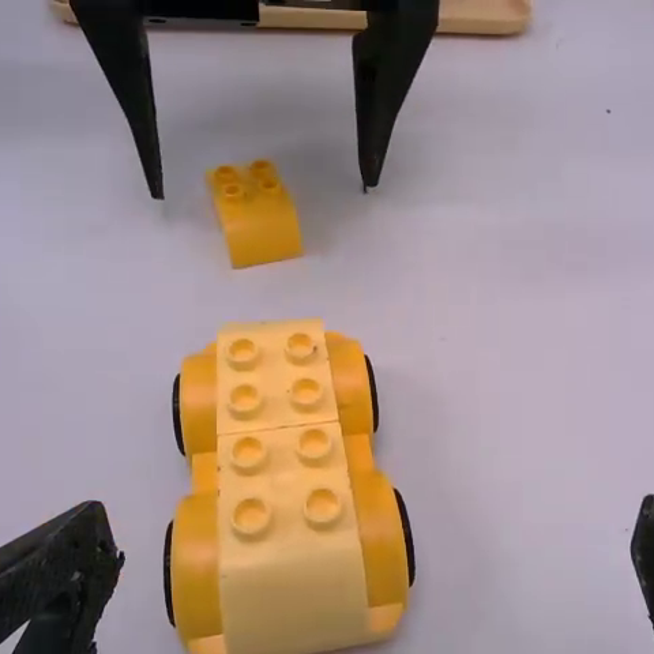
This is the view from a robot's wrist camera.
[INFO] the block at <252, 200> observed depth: 0.23 m
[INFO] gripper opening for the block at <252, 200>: 0.03 m
